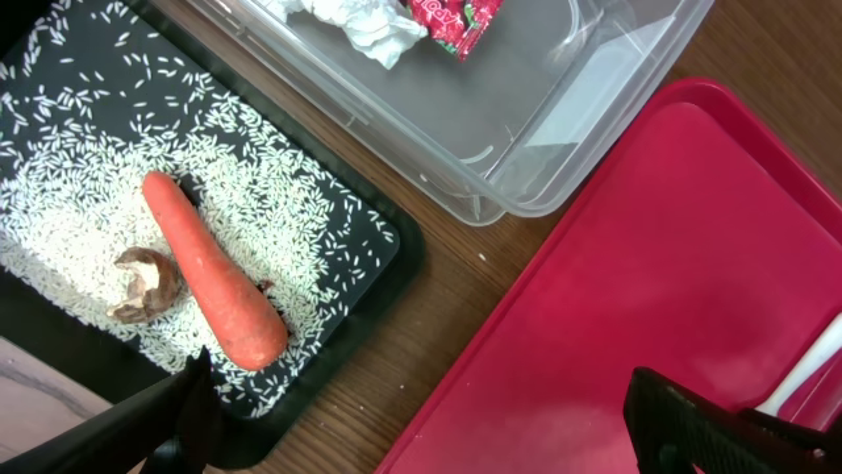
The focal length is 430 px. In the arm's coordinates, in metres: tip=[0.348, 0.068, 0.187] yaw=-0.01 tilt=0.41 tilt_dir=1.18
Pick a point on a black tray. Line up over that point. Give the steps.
Black tray: at (383, 257)
Going straight down, the gripper lands at: (372, 266)
Offset right in the image ≈ 0.007 m
Offset up in the image ≈ 0.006 m
Image right, in the arm's axes = (cos(yaw), sin(yaw)) = (cos(-0.01), sin(-0.01)) = (1.000, -0.010)
Image up, in the arm's axes = (-sin(yaw), cos(yaw)) = (0.010, 1.000)
Move = offset right × image right + offset up × image up = 0.007 × (1.000, -0.010) + 0.006 × (0.010, 1.000) = (0.007, 0.006) m
Goal = tip + move = (0.348, 0.068) + (0.007, 0.006) = (0.355, 0.074) m
Length of the move = √(0.007² + 0.006²) = 0.009 m
Lined up already (within 0.02 m)? 0.009 < 0.02, so yes
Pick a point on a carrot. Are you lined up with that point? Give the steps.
Carrot: at (212, 282)
Going straight down, the gripper lands at: (372, 266)
Offset right in the image ≈ -0.093 m
Offset up in the image ≈ -0.004 m
Image right, in the arm's axes = (cos(yaw), sin(yaw)) = (cos(-0.01), sin(-0.01)) = (1.000, -0.010)
Image up, in the arm's axes = (-sin(yaw), cos(yaw)) = (0.010, 1.000)
Move = offset right × image right + offset up × image up = -0.093 × (1.000, -0.010) + (-0.004) × (0.010, 1.000) = (-0.093, -0.003) m
Goal = tip + move = (0.348, 0.068) + (-0.093, -0.003) = (0.255, 0.065) m
Length of the move = √((-0.093)² + (-0.003)²) = 0.093 m
Lined up (within 0.02 m)? 0.093 ≥ 0.02, so no
